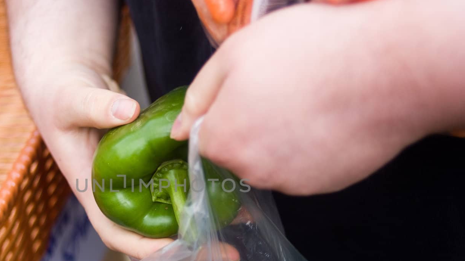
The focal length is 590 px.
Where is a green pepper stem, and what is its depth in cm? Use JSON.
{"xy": [177, 199], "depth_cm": 33.4}
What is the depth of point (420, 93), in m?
0.23
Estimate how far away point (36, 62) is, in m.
0.41
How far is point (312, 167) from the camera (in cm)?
25.0
